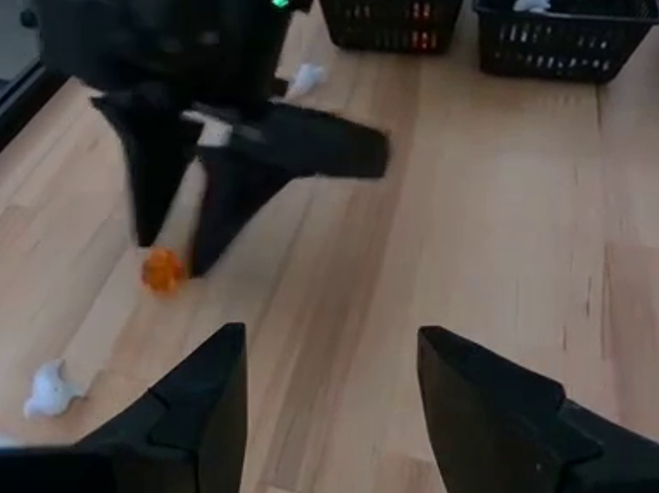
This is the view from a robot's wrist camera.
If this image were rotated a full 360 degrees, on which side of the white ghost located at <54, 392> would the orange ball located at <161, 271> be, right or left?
right
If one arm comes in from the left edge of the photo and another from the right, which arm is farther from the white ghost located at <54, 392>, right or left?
right
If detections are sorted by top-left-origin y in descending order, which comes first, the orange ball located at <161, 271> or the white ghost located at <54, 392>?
the white ghost
